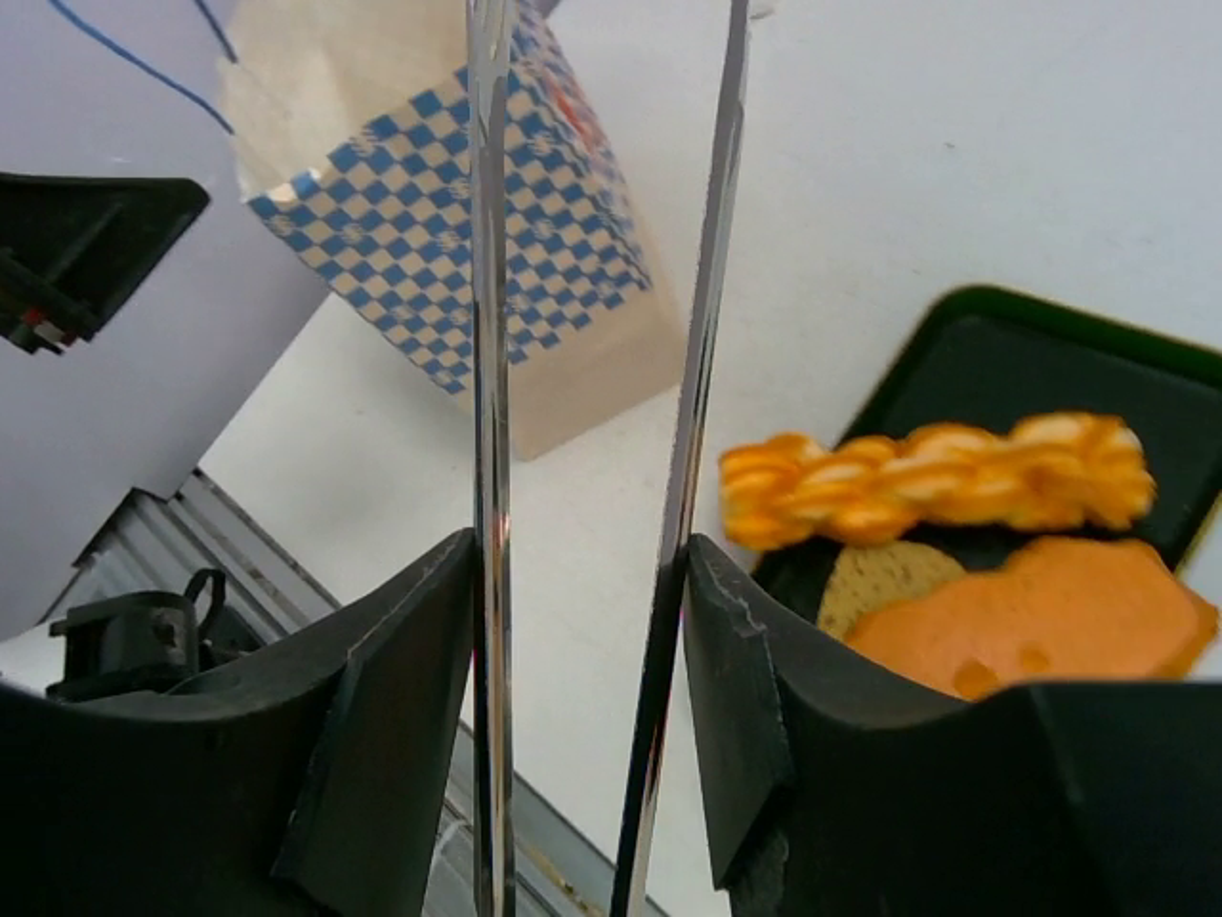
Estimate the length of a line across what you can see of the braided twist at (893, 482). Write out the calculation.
Real span ≈ 21.8 cm
Opposite edges: (720, 493), (1145, 468)
Span in the image = √((1145 - 720)² + (493 - 468)²) = 426 px
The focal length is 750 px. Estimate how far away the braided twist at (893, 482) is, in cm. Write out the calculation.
Distance from the camera = focal length · real span / span in the image = 750 · 21.8 / 426 = 38.4 cm
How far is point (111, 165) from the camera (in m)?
0.632
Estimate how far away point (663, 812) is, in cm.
42.6
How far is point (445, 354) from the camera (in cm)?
46.5
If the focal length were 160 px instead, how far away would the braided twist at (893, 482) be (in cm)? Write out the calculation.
Distance from the camera = focal length · real span / span in the image = 160 · 21.8 / 426 = 8.2 cm
